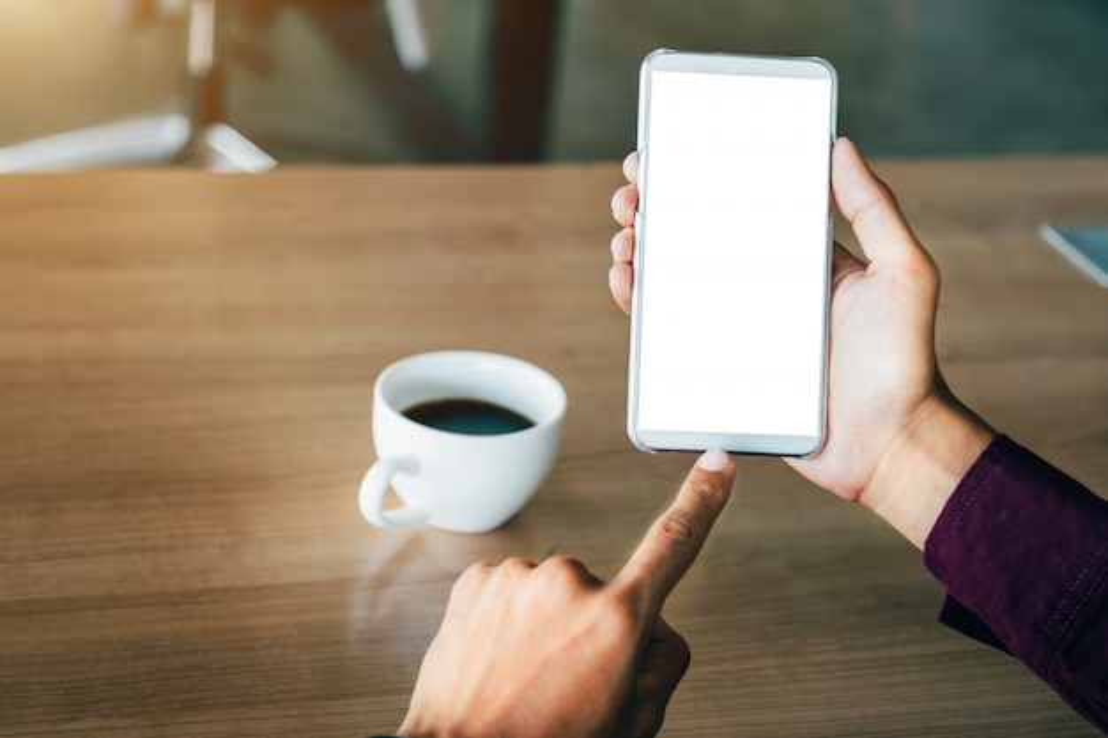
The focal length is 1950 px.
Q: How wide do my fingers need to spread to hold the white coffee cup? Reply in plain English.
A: In reality, the white coffee cup is 3.1 inches wide.
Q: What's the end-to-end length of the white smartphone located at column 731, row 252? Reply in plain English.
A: The longest side of the white smartphone located at column 731, row 252 is approximately 6.5 inches.
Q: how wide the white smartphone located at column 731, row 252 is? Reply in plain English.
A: Side to side, the width of the white smartphone located at column 731, row 252 is about 3.1 inches.
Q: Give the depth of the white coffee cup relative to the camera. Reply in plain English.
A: The white coffee cup has a depth from the camera of 31.2 inches.
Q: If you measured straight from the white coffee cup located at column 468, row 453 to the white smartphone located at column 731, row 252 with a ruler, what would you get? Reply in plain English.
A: The 3D distance between the white coffee cup located at column 468, row 453 and the white smartphone located at column 731, row 252 comes to 5.5 inches.
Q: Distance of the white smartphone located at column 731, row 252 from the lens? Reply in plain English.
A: The white smartphone located at column 731, row 252 lies at roughly 32.2 inches from the camera.
